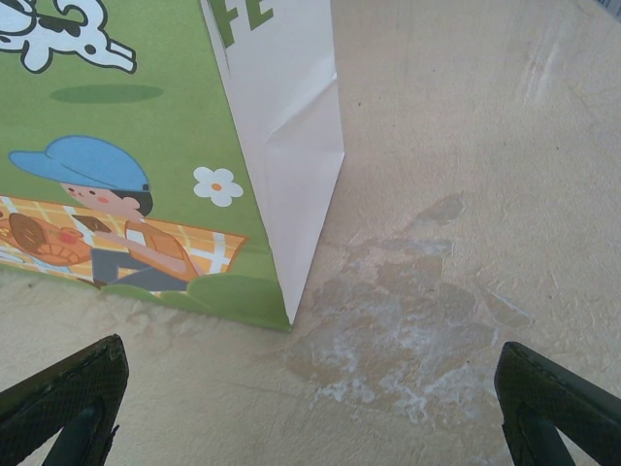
Check whether the distance from the camera to point [72, 83] exceeds 4.1 centimeters.
(A) Yes
(B) No
Answer:
A
the depth at point [79, 188]?
(A) 15.9 centimeters
(B) 22.6 centimeters
(C) 11.2 centimeters
(D) 32.1 centimeters
Answer:
C
Say the depth of point [587, 59].
(A) 24.4 centimeters
(B) 12.9 centimeters
Answer:
A
Tell me how far into the scene point [342, 234] sits, measured from the camera.
(A) 11.4 centimeters
(B) 18.7 centimeters
(C) 30.6 centimeters
(D) 50.3 centimeters
Answer:
B
Which object, point [107, 91] or point [505, 149], has more distance to the camera?
(A) point [107, 91]
(B) point [505, 149]
Answer:
B
What depth does the camera see point [39, 439] at?
(A) 3.5 centimeters
(B) 6.9 centimeters
Answer:
B
Could you work out the distance between point [72, 83] and point [587, 59]?
(A) 51.5 centimeters
(B) 29.3 centimeters
Answer:
B
